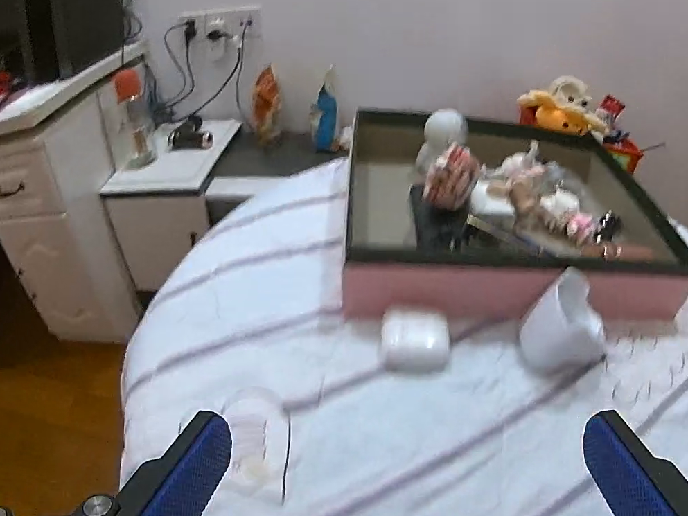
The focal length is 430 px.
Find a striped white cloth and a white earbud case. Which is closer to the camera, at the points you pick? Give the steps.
Striped white cloth: pixel (448, 515), depth ≈ 19.5 cm
White earbud case: pixel (414, 337), depth ≈ 26.0 cm
Depths: 19.5 < 26.0
Closer: striped white cloth
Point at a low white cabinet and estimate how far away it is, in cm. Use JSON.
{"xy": [172, 183], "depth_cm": 89.2}
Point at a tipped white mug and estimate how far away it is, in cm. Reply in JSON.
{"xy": [559, 325], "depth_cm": 24.9}
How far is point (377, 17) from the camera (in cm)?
98.4
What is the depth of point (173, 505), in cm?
7.4
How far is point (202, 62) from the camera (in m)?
1.004
